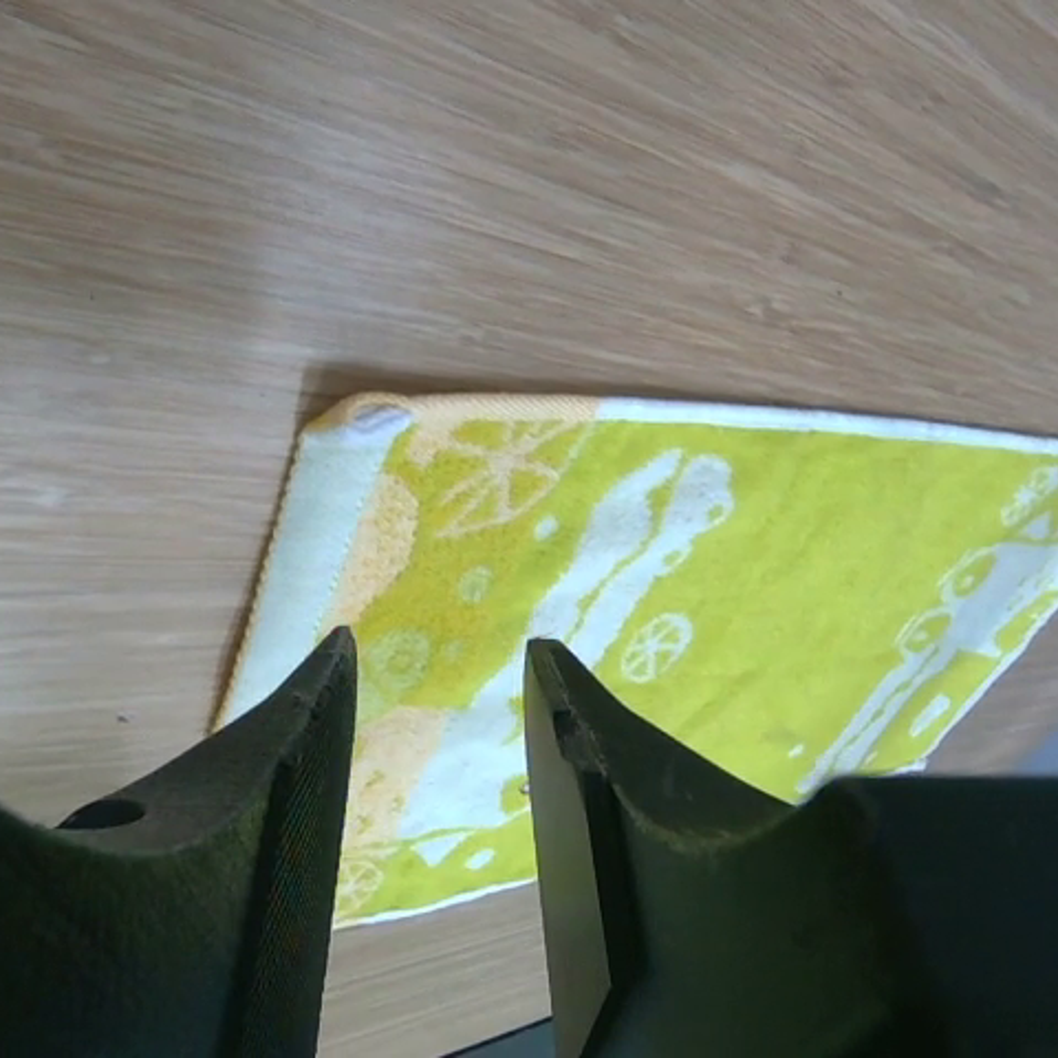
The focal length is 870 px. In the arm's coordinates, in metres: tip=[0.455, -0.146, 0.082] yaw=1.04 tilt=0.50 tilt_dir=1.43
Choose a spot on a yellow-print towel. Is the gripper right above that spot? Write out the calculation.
Yellow-print towel: at (803, 589)
Going straight down, the gripper lands at: (309, 441)
Error right in the picture ~ 0.192 m
Error up in the picture ~ -0.128 m
Picture right, in the arm's axes = (cos(yaw), sin(yaw)) = (cos(1.04), sin(1.04)) = (0.506, 0.862)
Picture up, in the arm's axes = (-sin(yaw), cos(yaw)) = (-0.862, 0.506)
Move = error right * picture right + error up * picture up = 0.192 * (0.506, 0.862) + (-0.128) * (-0.862, 0.506) = (0.207, 0.101) m
Target = tip + move = (0.455, -0.146) + (0.207, 0.101) = (0.662, -0.045) m
Length of the move = sqrt(0.207**2 + 0.101**2) = 0.230 m
Lined up (within 0.02 m)? 0.230 >= 0.02, so no
